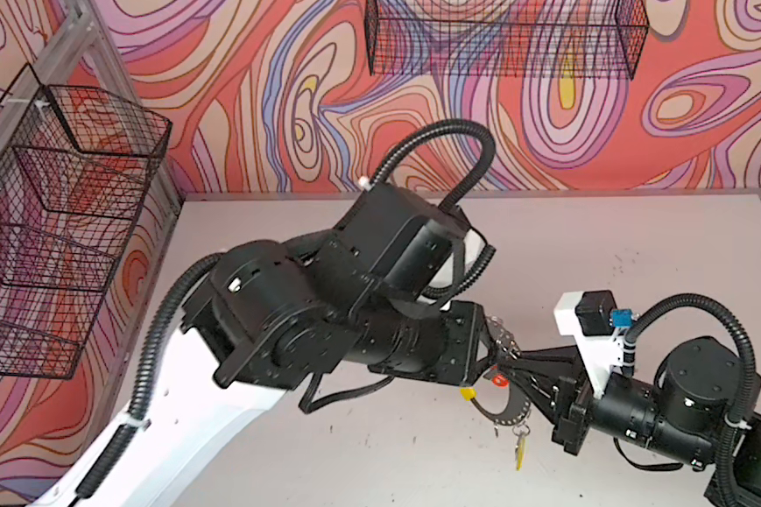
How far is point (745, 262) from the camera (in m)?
1.143
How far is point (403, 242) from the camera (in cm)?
41.3
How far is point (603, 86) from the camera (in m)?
1.125
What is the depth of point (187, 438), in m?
0.378
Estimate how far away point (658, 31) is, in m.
1.049
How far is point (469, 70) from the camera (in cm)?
110.3
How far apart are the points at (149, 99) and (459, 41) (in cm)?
54.4
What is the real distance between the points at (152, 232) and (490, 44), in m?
0.718
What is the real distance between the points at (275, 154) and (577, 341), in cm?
83.7
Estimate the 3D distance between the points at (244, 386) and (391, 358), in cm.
12.6
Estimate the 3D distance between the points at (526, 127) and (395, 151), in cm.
80.0
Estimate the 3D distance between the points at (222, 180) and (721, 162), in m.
0.973
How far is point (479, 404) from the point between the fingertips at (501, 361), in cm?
7.6
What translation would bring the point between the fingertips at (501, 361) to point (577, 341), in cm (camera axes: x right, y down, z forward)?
6.0, -3.1, -8.6
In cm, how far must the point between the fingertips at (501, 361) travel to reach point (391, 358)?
19.5
